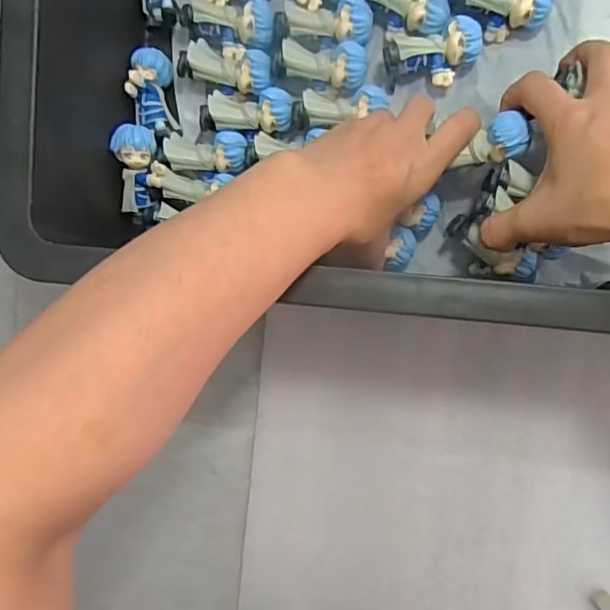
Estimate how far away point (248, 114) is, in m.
0.364
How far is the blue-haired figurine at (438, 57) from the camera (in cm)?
35.8
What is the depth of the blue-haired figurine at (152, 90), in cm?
38.0
